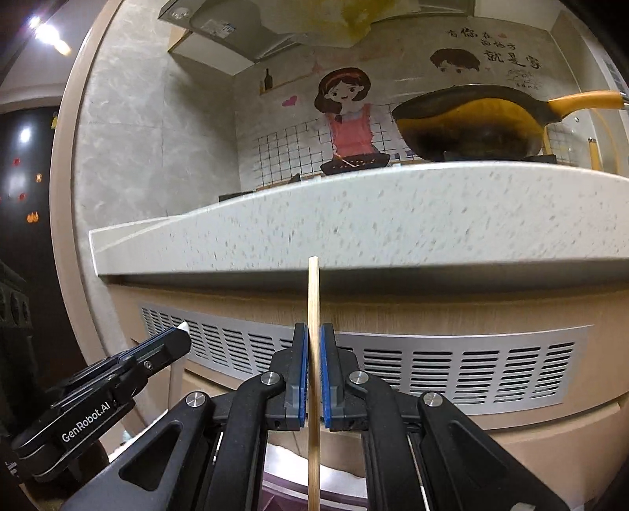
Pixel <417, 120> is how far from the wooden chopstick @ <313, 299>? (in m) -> The distance is about 0.347 m.
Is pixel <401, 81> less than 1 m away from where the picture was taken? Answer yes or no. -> yes
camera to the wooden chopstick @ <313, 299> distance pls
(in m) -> About 0.127 m from the camera.
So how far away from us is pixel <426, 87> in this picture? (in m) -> Estimated at 0.519 m.
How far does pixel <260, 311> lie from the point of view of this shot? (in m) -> Maybe 0.211 m.
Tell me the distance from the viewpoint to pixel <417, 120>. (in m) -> Somewhere near 0.305 m.
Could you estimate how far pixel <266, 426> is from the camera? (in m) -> It's about 0.064 m away.
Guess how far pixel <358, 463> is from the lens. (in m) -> 0.211 m, roughly.
